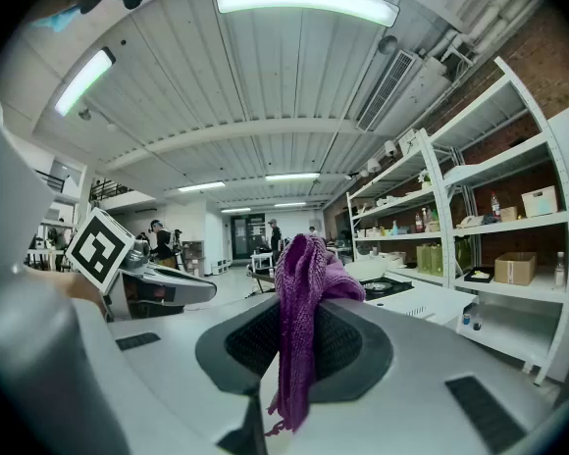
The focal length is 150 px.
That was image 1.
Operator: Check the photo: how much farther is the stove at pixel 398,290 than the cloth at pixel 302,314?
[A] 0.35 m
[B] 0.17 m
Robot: A
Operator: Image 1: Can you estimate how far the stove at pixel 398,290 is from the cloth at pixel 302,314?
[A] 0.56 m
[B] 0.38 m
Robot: A
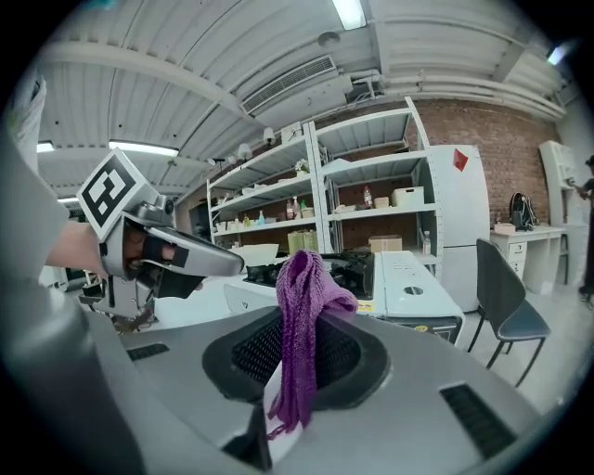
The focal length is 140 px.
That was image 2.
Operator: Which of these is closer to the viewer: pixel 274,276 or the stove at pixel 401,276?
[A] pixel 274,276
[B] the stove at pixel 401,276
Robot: B
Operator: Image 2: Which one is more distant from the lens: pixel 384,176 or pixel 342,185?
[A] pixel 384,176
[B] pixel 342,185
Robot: B
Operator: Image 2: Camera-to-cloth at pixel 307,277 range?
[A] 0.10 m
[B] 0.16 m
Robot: A
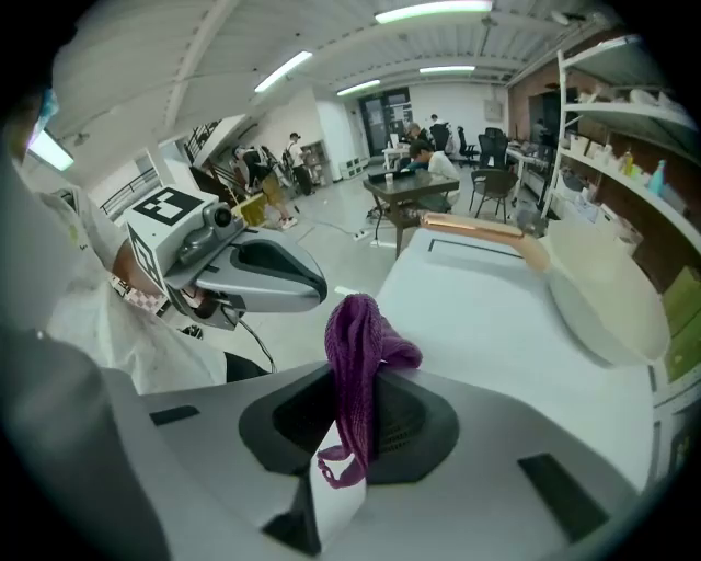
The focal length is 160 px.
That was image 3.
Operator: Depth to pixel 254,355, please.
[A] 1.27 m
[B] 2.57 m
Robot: A
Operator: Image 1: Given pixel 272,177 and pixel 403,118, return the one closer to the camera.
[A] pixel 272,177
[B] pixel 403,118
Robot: B
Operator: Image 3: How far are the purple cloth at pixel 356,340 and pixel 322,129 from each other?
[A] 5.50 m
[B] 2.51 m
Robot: A
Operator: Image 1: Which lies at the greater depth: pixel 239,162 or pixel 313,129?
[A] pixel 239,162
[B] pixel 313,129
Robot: A
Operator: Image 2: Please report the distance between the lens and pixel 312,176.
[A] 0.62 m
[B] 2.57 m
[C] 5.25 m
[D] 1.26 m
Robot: D
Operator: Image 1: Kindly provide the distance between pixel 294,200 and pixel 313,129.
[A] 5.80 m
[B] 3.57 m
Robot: B
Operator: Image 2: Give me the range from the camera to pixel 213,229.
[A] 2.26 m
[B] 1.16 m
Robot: A
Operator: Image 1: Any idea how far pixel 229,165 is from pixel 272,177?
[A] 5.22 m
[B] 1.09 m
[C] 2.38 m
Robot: B
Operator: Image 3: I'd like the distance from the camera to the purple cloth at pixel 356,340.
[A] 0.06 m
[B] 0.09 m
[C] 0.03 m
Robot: B
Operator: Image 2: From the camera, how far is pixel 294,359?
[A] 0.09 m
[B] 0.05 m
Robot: A
